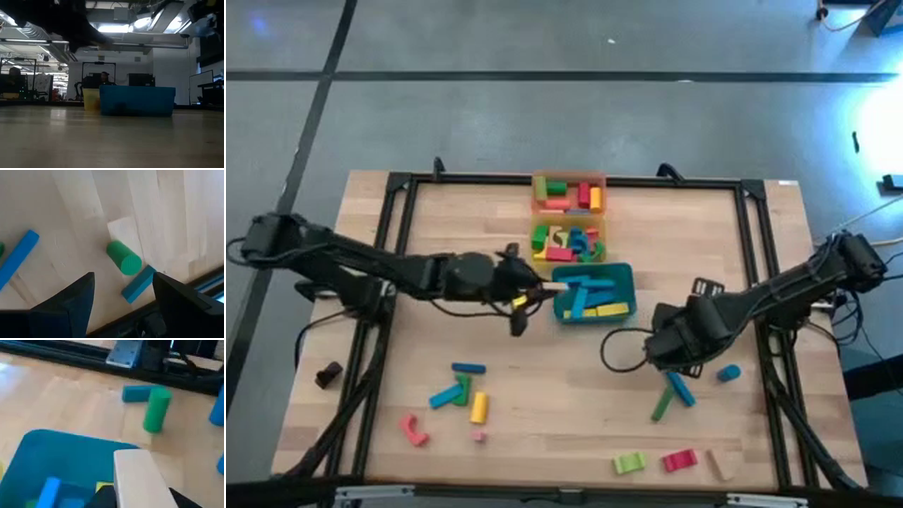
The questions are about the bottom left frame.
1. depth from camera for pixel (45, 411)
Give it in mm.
460 mm.
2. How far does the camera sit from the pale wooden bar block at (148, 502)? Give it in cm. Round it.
8 cm.
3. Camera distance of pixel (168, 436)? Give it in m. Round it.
0.45 m.
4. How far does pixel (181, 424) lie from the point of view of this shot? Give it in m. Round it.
0.48 m.
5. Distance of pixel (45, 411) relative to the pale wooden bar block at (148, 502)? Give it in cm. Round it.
40 cm.
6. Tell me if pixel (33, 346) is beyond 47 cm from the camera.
Yes.
